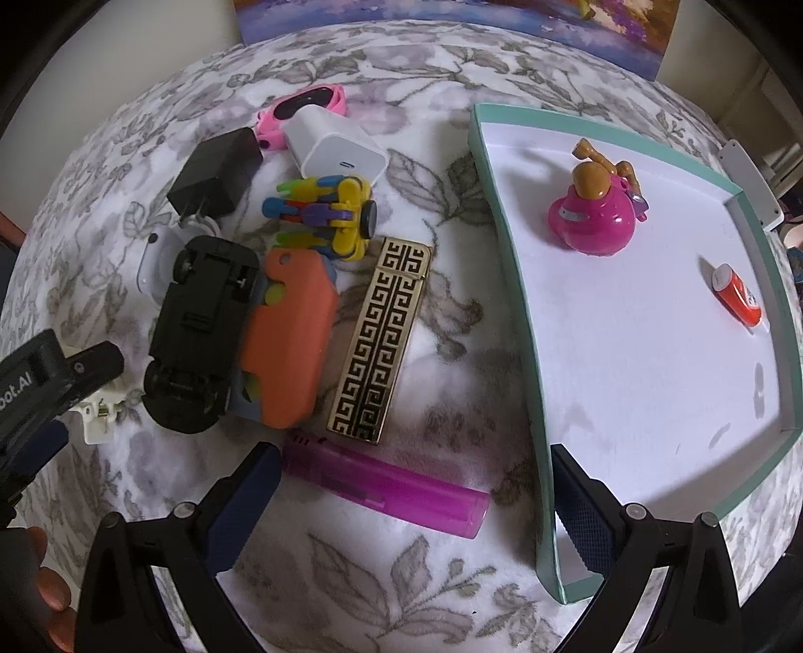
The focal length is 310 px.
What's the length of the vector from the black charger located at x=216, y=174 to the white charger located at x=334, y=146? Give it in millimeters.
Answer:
Estimated: 61 mm.
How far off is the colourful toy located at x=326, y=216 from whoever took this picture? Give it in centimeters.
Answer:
It's about 10.2 cm away.
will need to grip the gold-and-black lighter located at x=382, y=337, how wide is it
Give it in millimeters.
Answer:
About 20 mm, judging by the image.
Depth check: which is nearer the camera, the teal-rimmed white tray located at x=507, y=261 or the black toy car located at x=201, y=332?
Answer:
The black toy car, I think.
